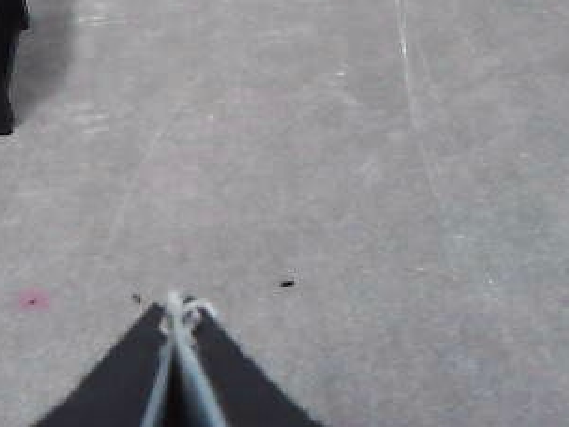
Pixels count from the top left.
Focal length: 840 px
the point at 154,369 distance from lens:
10 centimetres
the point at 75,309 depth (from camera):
29 centimetres
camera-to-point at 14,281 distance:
30 centimetres
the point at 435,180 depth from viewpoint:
34 centimetres
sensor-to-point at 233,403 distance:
10 centimetres
